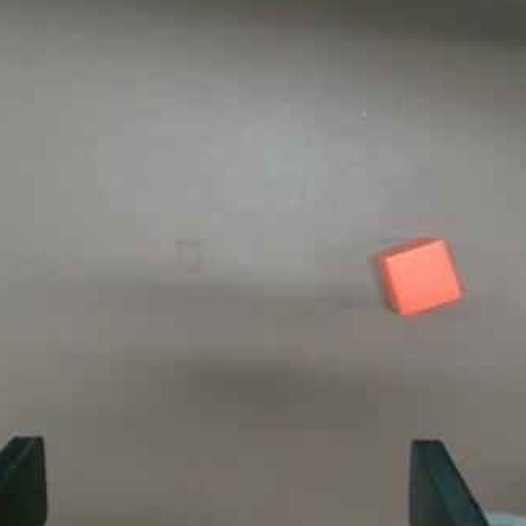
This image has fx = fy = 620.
Query: How wide does the hand have to open to take the orange cube at pixel (418, 272)?
Result: Around 5.4 cm
